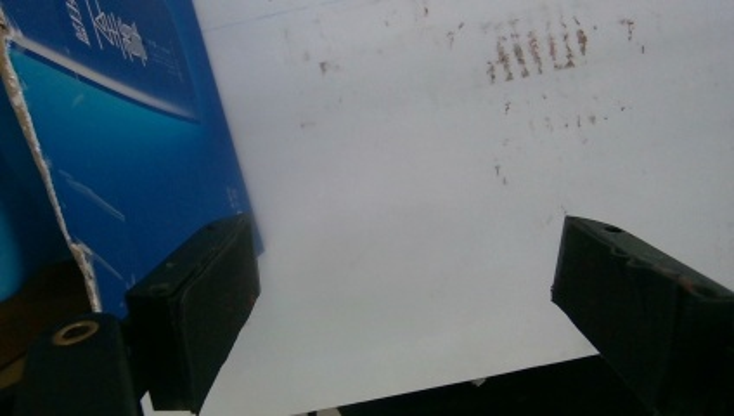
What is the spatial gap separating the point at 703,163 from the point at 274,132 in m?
0.313

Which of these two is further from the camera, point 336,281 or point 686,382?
point 336,281

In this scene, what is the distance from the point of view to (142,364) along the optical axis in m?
0.067

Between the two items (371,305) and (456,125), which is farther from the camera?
(371,305)

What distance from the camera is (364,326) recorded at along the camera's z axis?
0.951ft

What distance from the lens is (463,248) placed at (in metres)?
0.281

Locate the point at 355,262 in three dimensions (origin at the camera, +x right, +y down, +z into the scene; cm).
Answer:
(-0.7, 4.1, 28.2)

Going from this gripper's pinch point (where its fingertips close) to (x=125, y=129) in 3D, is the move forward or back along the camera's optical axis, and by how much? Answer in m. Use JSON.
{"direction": "forward", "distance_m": 0.033}

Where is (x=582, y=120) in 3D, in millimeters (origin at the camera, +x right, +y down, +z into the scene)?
(155, -62, 267)

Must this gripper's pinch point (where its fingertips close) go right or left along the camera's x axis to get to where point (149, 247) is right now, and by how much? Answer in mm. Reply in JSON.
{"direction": "left", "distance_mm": 94}

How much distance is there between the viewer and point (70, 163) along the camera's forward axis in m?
0.113

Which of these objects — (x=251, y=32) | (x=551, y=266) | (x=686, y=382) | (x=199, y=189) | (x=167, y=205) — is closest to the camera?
(x=686, y=382)

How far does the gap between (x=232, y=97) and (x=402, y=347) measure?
225 millimetres

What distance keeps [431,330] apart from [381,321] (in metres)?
0.040

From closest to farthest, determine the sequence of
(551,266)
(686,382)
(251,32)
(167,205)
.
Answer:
(686,382) < (167,205) < (251,32) < (551,266)

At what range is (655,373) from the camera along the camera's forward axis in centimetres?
6.9

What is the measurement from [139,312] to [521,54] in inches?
10.78

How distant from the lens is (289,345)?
292 mm

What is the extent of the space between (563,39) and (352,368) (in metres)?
0.287

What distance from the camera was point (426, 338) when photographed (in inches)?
11.51

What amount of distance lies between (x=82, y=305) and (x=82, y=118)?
12.6cm

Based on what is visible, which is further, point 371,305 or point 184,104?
point 371,305

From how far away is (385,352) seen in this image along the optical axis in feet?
0.964

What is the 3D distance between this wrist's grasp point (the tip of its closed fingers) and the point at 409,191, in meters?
0.163

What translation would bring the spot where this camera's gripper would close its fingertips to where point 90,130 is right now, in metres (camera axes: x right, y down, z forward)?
(-0.103, -0.033, 0.013)

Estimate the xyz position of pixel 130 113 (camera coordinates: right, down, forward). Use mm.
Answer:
(-95, -38, 151)

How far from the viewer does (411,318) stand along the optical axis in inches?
11.40
